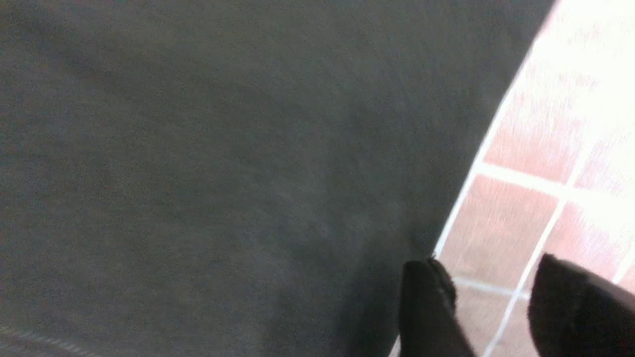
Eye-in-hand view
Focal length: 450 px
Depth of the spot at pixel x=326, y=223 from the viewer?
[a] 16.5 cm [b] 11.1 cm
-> a
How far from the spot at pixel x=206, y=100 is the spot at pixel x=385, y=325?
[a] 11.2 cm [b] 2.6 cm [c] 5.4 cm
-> a
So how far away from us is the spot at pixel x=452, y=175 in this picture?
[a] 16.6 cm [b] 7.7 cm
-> a
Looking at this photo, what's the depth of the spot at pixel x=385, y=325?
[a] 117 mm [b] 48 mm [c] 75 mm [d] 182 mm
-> d
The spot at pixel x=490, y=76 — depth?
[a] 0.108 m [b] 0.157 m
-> b
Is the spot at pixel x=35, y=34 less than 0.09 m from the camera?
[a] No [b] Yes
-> a
